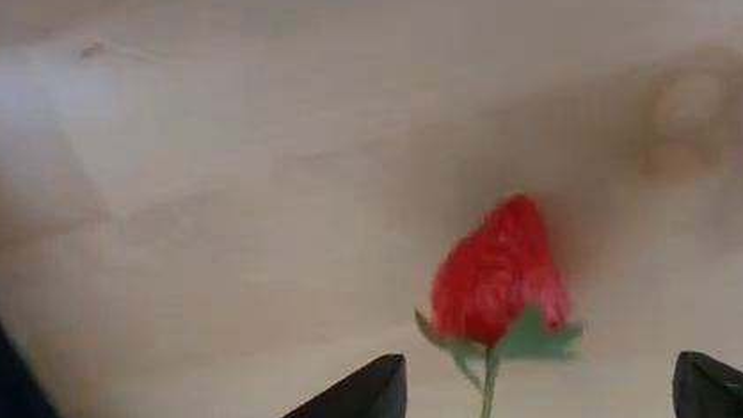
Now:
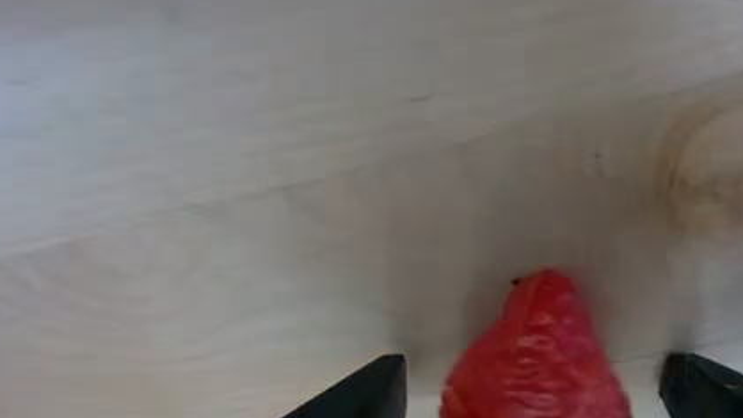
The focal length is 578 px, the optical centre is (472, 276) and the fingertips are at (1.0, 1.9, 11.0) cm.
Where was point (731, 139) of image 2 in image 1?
[686, 100]
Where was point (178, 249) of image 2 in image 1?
[285, 194]
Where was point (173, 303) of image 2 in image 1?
[280, 236]
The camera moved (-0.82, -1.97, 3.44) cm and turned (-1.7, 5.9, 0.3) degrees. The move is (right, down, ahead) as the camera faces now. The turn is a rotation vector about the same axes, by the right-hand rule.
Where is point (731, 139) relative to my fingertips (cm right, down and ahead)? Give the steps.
Match in image 1: (686, 100)
Lens distortion: small
With the camera's turn undone = (686, 100) rotated by (1.7, -5.9, -0.3) degrees = (621, 86)
Disparity in x = 621 - 731 = -110 px
Pixels from centre = 621 - 472 = 149 px
Depth = (focal length · move right - pixels from centre · move ahead) / disparity = (578 · (-0.82) - 149 · 3.44) / (-110) = (-473.96 - 512.56) / (-110) = -986.52 / (-110) = 9.0 cm
Right of the camera = (x - centre x) · depth / focal length = (731 - 472) · 9.0 / 578 = 4.0 cm
Down from the camera = (y - centre y) · depth / focal length = (139 - 276) · 9.0 / 578 = -2.1 cm
Offset = (right, down, depth) - fingertips = (4.0, -2.1, 9.0) - (1.0, 1.9, 11.0) = (3.0, -4.0, -2.0) cm
If I closed now, would that point be between the fingertips? no
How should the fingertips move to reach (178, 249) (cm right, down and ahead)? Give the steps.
Match in image 1: (285, 194)
Lens distortion: small
With the camera's turn undone = (285, 194) rotated by (1.7, -5.9, -0.3) degrees = (215, 174)
Disparity in y = 174 - 249 = -75 px
Pixels from centre = 174 - 276 = -102 px
Depth = (focal length · move down - pixels from centre · move ahead) / disparity = (578 · (-1.97) - (-102) · 3.44) / (-75) = (-1138.66 - (-350.88)) / (-75) = -787.78 / (-75) = 10.5 cm
Right of the camera = (x - centre x) · depth / focal length = (178 - 472) · 10.5 / 578 = -5.3 cm
Down from the camera = (y - centre y) · depth / focal length = (249 - 276) · 10.5 / 578 = -0.5 cm
Offset = (right, down, depth) - fingertips = (-5.3, -0.5, 10.5) - (1.0, 1.9, 11.0) = (-6.3, -2.4, -0.5) cm
If I closed now, would that point be between the fingertips? no
